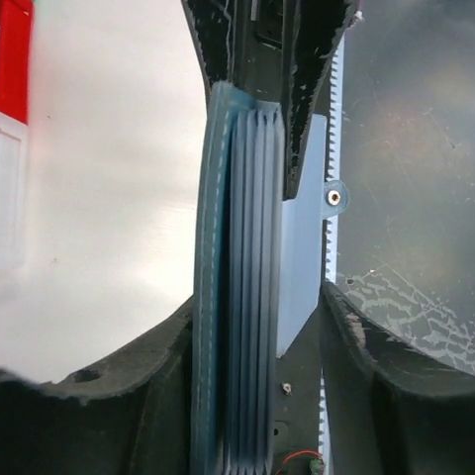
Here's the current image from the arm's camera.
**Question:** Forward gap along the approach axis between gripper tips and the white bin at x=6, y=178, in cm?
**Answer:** roughly 16.8 centimeters

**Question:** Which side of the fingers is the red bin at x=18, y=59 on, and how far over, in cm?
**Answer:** left by 21.0 centimeters

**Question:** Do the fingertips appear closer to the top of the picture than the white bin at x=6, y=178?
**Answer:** no

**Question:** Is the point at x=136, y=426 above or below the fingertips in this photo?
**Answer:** below

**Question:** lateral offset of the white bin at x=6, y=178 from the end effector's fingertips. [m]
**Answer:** left by 0.206 meters

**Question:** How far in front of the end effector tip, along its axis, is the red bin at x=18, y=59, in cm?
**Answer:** roughly 26.2 centimeters

